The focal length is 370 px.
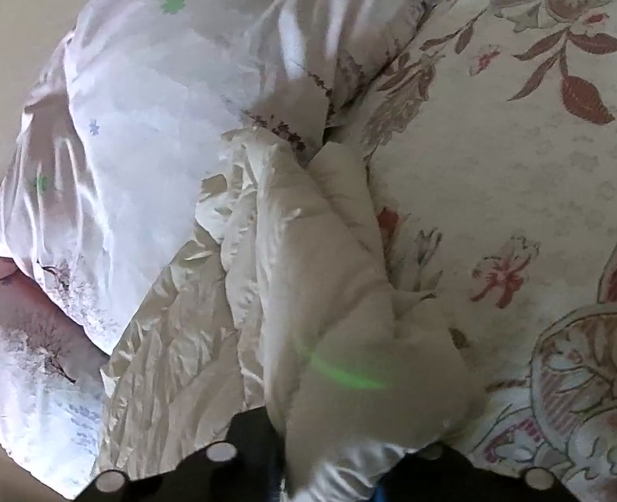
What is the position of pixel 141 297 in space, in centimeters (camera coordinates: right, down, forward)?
(-16.4, 4.2, 33.4)

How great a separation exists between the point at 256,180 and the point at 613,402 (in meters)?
0.203

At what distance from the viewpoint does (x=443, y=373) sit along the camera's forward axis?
87mm

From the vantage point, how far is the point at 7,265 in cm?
38.1

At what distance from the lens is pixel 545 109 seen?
12.9 cm

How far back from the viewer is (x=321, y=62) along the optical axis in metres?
0.283

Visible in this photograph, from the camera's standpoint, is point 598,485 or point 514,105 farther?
point 514,105

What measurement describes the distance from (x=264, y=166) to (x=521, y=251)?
0.493 feet

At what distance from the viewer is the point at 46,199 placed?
12.79 inches

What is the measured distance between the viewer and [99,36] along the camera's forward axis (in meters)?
0.269

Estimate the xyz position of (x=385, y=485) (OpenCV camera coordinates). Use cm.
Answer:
(1.7, 5.2, 7.0)

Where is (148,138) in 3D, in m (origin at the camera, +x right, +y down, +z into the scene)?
(-0.135, -0.098, 0.284)

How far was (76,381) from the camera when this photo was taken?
0.390m

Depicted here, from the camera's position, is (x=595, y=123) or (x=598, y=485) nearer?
(x=598, y=485)

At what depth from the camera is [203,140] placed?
28.5 centimetres

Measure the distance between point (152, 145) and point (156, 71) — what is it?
6.4 cm

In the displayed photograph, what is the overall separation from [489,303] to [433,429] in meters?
0.058

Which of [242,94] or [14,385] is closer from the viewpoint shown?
[242,94]

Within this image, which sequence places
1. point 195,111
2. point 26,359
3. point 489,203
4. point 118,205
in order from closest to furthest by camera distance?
point 489,203 → point 195,111 → point 118,205 → point 26,359

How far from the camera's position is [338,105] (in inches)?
12.41

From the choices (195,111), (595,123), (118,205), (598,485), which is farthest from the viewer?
(118,205)

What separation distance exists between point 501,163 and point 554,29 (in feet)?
0.323

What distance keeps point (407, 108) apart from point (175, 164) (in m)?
0.188
